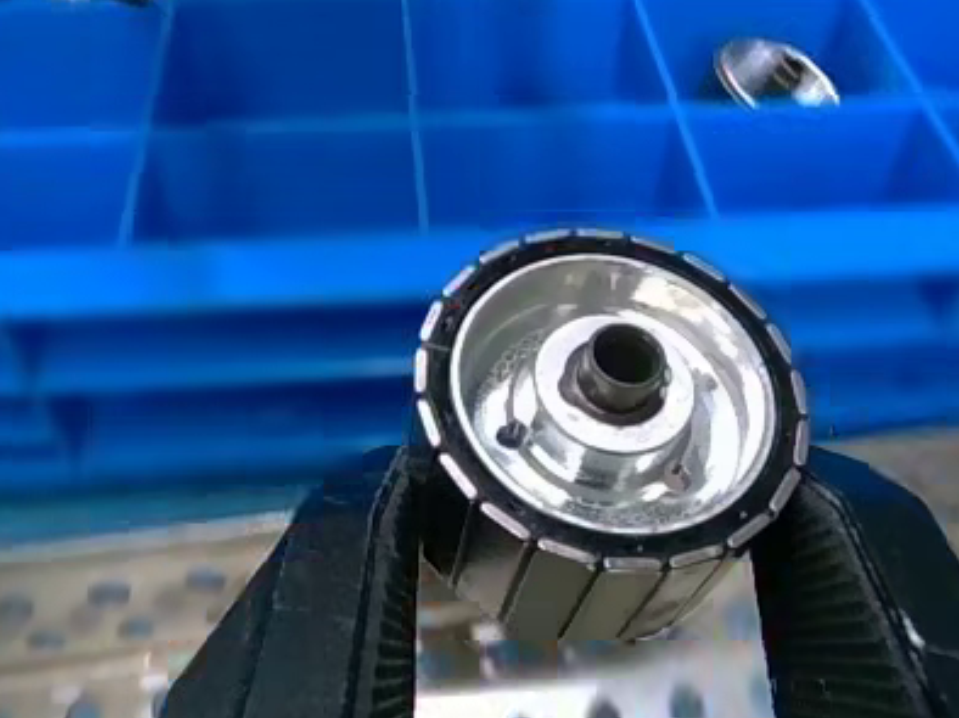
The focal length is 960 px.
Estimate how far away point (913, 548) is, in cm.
7.5
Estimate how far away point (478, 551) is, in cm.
8.3
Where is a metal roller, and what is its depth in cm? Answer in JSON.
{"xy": [612, 429], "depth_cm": 7.9}
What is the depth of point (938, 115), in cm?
19.9
